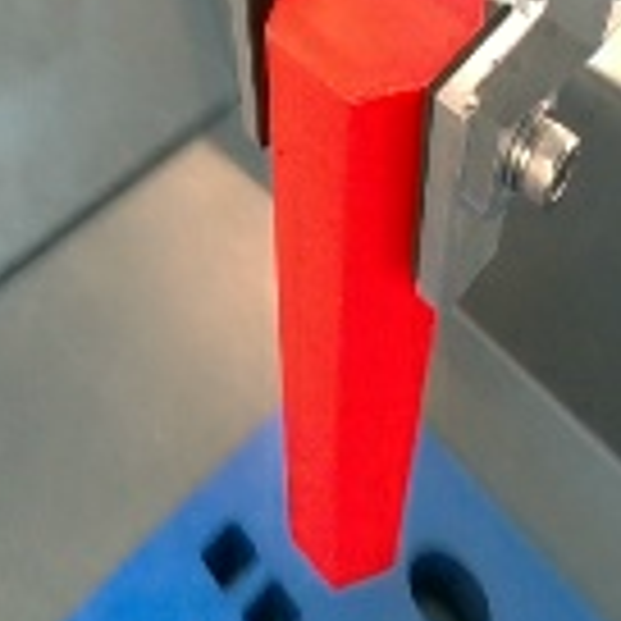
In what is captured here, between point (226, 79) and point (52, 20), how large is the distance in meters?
0.14

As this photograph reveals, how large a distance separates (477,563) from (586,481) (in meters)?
0.12

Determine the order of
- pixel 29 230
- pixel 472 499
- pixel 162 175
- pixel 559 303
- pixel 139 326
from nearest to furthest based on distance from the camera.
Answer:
1. pixel 472 499
2. pixel 559 303
3. pixel 139 326
4. pixel 29 230
5. pixel 162 175

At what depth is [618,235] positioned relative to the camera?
38.6 cm

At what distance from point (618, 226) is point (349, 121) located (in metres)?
0.32

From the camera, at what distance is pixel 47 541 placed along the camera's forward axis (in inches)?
16.20

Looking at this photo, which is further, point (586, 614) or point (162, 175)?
point (162, 175)

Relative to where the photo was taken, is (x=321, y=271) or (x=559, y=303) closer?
(x=321, y=271)

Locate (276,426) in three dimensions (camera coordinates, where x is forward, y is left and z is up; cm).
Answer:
(38.7, 1.8, -4.8)

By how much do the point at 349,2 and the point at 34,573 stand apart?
35.8cm

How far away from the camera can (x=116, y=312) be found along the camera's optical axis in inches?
19.42

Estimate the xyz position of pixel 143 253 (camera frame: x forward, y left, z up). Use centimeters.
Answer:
(52.0, 12.1, 3.1)

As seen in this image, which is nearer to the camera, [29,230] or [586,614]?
[586,614]

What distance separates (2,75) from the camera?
496mm

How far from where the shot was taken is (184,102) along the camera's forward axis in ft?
1.90

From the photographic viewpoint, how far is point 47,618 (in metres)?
0.39

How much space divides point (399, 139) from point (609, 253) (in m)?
0.32

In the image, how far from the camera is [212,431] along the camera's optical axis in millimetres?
446

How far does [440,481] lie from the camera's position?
0.37m

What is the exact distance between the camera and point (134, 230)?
0.53 metres

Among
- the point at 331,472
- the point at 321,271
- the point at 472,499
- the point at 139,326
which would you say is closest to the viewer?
the point at 321,271

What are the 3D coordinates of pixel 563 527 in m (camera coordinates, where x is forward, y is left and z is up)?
(0.412, -0.149, -0.096)

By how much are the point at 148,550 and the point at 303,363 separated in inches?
8.81
